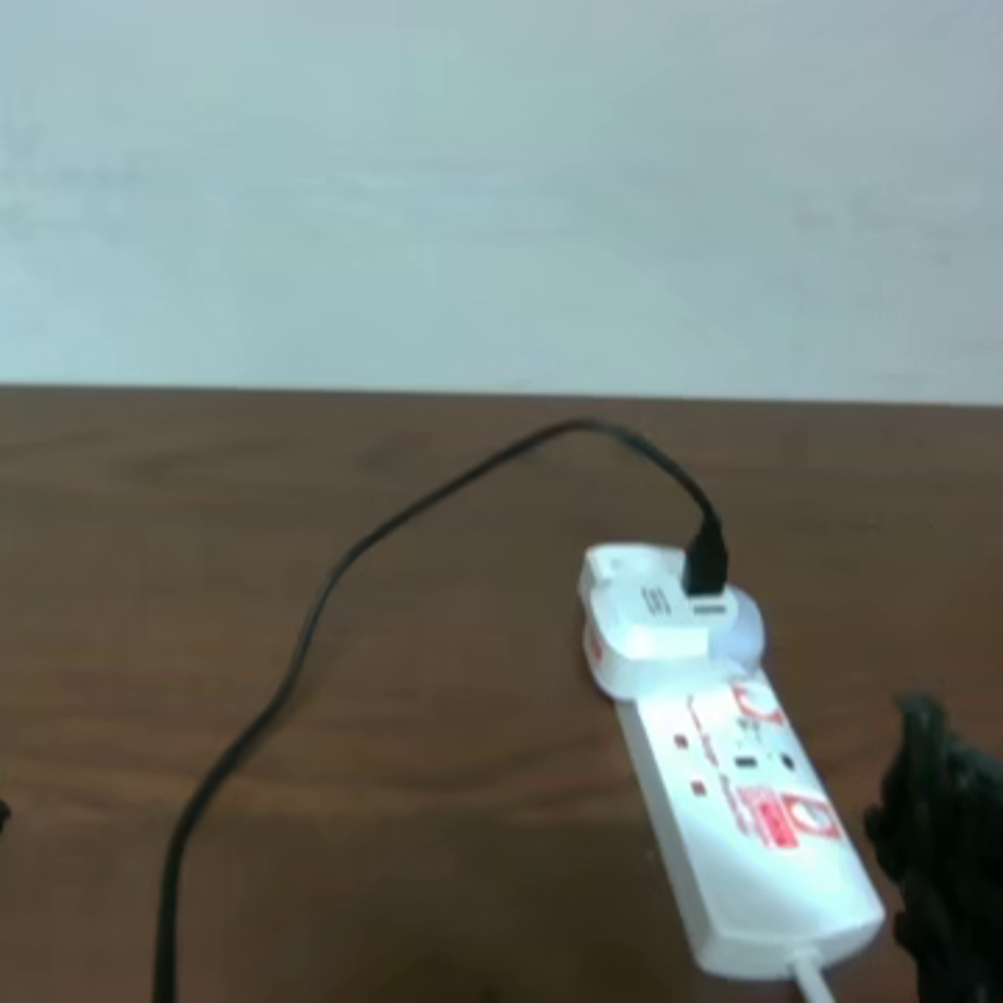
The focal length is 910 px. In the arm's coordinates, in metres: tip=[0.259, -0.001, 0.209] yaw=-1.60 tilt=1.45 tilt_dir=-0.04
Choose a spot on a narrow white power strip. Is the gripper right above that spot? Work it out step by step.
Narrow white power strip: at (778, 901)
Spot straight below the gripper: below the picture
Offset right in the picture ≈ 0.128 m
Offset up in the picture ≈ 0.124 m
Picture right, in the arm's axes = (cos(yaw), sin(yaw)) = (cos(-1.60), sin(-1.60)) = (-0.029, -1.000)
Picture up, in the arm's axes = (-sin(yaw), cos(yaw)) = (1.000, -0.029)
Move = offset right × picture right + offset up × picture up = 0.128 × (-0.029, -1.000) + 0.124 × (1.000, -0.029) = (0.120, -0.132) m
Goal = tip + move = (0.259, -0.001) + (0.120, -0.132) = (0.379, -0.133) m
Distance to move = √(0.120² + (-0.132)²) = 0.178 m
Lined up (within 0.02 m)? 0.178 ≥ 0.02, so no
